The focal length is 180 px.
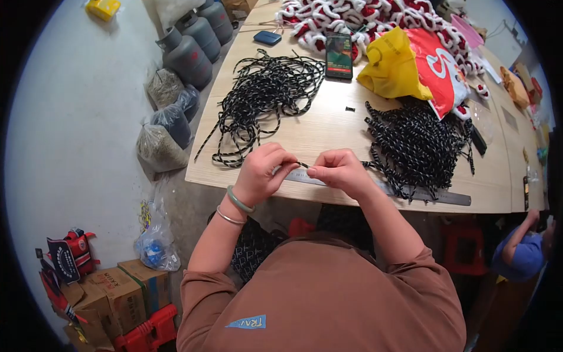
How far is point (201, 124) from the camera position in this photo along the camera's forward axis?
1.533 ft

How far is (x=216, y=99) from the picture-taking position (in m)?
0.472

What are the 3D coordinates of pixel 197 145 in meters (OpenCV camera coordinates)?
(-0.229, -0.083, 0.456)

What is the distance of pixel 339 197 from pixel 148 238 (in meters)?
1.288

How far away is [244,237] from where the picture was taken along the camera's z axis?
58.5 cm

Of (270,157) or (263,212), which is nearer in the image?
(270,157)

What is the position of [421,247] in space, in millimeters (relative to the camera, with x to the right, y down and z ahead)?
(272, 140, 257)

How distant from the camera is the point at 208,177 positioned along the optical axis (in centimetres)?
43.5

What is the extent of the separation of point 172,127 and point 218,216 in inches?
44.80

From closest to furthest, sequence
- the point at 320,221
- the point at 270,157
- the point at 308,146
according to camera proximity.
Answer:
the point at 270,157 < the point at 308,146 < the point at 320,221

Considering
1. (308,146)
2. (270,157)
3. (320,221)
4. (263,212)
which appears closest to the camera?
(270,157)

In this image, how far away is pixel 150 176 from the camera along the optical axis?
1.178m

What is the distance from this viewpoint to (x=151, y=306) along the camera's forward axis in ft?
2.408

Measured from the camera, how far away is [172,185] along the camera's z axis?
1.261 m

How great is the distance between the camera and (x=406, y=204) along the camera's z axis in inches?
13.61

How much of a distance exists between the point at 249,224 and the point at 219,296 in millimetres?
377

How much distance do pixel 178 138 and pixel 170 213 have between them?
23.36 inches

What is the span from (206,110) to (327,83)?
352mm

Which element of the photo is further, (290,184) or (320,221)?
(320,221)

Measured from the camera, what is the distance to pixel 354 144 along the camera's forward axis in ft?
1.310

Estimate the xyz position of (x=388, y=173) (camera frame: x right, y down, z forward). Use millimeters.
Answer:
(233, -4, 350)

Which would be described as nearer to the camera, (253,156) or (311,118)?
(253,156)

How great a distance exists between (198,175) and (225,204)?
6.84 inches
